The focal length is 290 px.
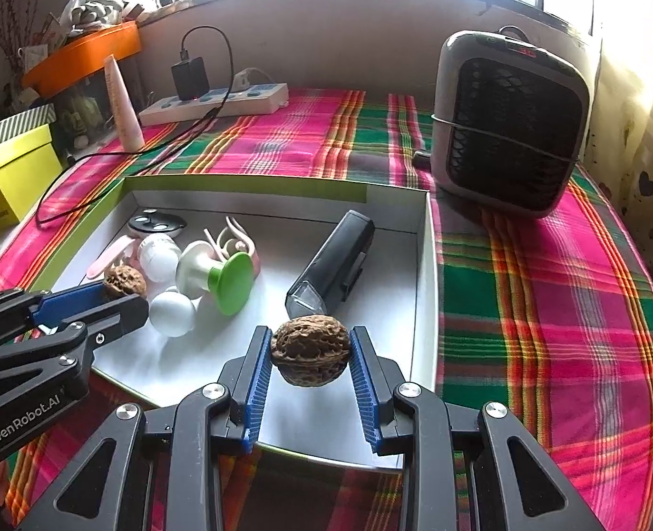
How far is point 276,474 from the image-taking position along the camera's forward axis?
0.330 ft

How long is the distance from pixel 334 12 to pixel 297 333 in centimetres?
50.8

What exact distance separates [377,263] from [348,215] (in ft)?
0.114

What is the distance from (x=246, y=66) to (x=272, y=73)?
5.5 cm

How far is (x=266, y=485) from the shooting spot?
97 millimetres

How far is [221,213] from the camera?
8.19 inches

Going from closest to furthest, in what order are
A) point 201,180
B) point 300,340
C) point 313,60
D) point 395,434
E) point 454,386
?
1. point 395,434
2. point 300,340
3. point 454,386
4. point 201,180
5. point 313,60

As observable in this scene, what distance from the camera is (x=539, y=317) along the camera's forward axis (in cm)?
14.3

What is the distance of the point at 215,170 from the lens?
0.829 ft

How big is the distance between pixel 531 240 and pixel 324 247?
165 mm

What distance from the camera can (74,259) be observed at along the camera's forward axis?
0.518ft

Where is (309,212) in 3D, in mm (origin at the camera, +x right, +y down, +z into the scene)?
(-11, -35, 192)

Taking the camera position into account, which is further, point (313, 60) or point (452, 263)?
point (313, 60)

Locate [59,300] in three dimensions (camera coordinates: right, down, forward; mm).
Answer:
(-144, 20, 108)

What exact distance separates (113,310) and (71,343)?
3.5cm

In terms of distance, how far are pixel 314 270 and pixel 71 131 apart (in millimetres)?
607

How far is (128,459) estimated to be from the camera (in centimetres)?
4.4

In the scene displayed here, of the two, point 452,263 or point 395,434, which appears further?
point 452,263

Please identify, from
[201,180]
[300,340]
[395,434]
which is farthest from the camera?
[201,180]

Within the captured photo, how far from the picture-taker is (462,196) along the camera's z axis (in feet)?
0.685

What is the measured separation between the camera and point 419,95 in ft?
1.320

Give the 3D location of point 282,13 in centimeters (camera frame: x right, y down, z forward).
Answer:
(-6.7, -43.4, 36.0)

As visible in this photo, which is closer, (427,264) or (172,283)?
(427,264)
